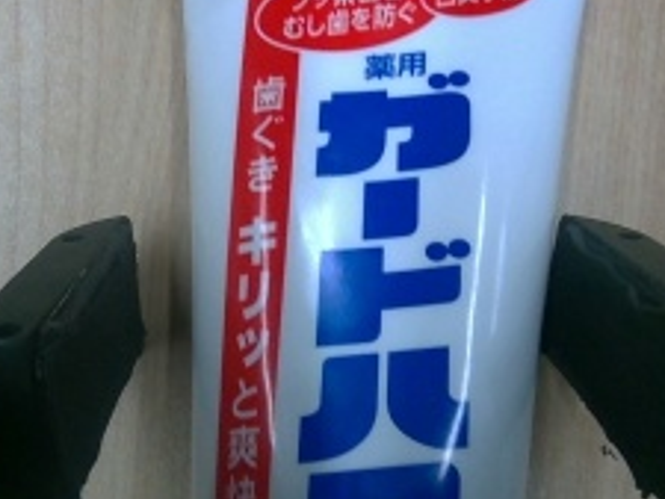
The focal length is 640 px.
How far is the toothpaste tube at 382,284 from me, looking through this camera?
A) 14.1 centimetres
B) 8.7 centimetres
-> B
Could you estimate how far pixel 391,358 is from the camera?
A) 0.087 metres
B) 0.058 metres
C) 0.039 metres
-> A
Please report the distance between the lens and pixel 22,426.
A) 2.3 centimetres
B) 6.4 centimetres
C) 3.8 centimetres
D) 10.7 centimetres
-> B
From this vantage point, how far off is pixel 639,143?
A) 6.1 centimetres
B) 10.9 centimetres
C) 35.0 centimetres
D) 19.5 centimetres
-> B
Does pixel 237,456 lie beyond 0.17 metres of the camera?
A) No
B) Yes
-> A
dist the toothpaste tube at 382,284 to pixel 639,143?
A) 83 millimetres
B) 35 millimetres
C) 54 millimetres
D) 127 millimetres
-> C
